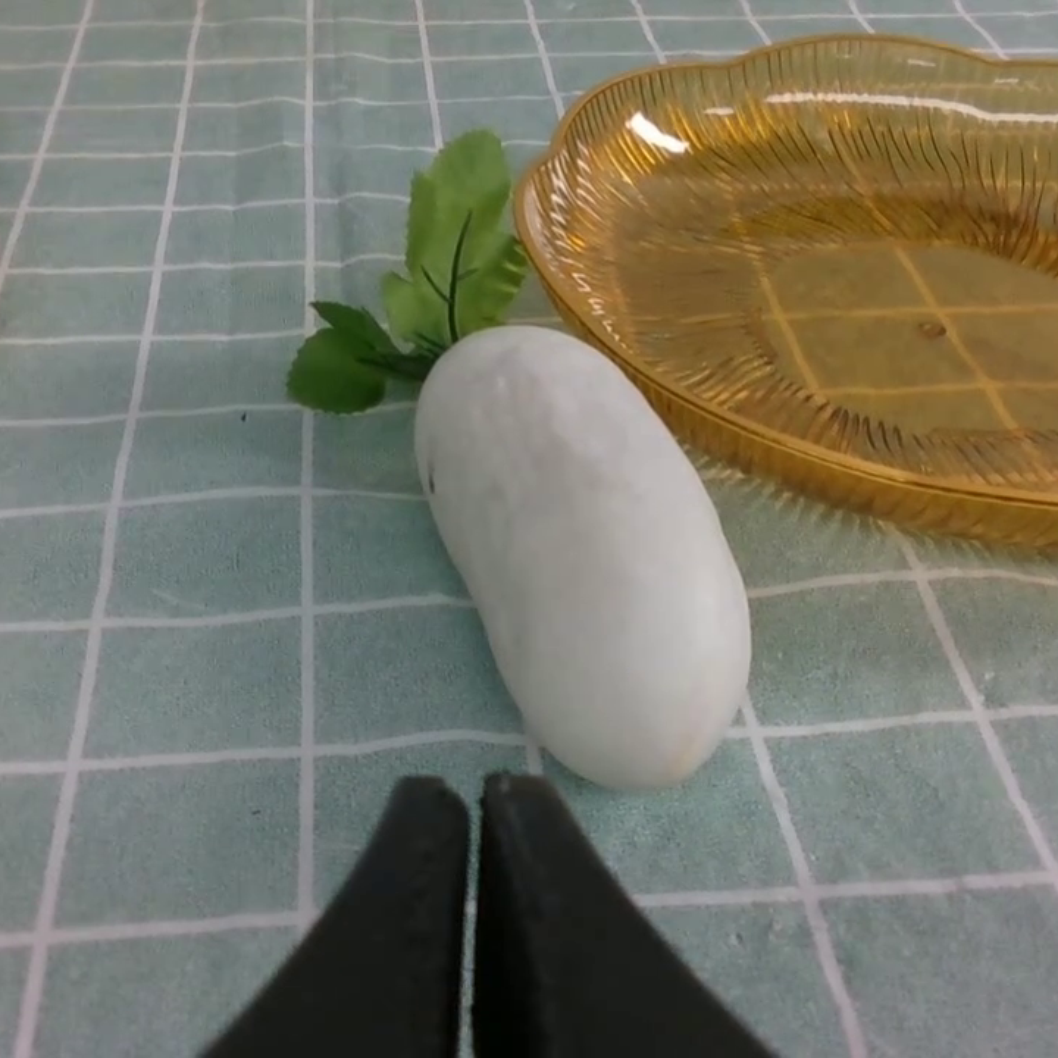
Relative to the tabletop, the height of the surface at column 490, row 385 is 2 inches.
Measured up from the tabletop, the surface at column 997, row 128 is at 1 inch.
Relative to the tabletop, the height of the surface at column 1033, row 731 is 0 inches.
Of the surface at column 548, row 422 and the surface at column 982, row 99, the surface at column 548, row 422 is higher.
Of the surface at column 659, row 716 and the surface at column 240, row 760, the surface at column 240, row 760 is lower.
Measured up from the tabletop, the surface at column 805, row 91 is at 1 inch.
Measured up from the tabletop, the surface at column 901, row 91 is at 1 inch.
